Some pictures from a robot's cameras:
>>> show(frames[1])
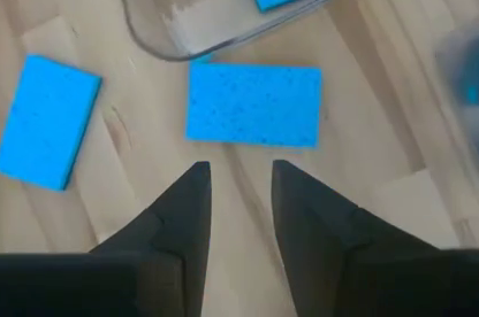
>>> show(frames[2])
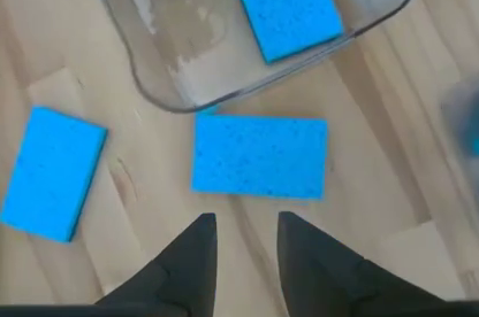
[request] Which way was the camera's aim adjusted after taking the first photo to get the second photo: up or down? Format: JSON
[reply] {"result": "up"}
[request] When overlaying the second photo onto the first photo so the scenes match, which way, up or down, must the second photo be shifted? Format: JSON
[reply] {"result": "up"}
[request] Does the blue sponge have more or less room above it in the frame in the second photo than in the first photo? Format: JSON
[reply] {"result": "more"}
